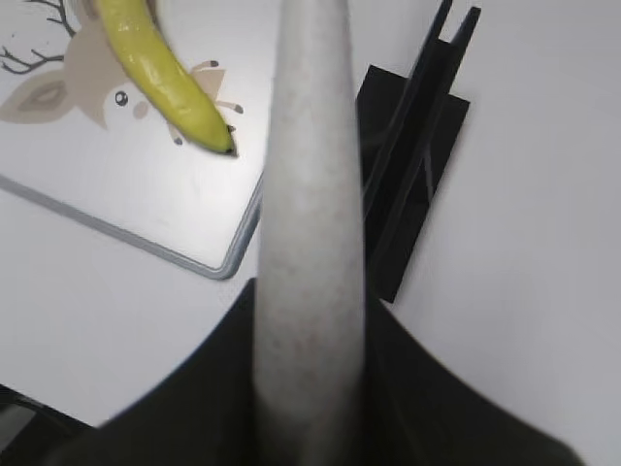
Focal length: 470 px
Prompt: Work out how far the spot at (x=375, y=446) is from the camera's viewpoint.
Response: 75 mm

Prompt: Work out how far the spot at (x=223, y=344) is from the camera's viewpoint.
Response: 86 mm

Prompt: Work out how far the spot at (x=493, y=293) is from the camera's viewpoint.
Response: 335 mm

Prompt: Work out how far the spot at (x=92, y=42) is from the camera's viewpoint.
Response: 355 mm

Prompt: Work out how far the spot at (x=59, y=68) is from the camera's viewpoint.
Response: 355 mm

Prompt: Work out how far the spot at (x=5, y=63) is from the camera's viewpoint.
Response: 357 mm

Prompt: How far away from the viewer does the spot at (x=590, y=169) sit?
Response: 338 mm

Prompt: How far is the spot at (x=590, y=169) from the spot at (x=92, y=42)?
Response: 371 mm

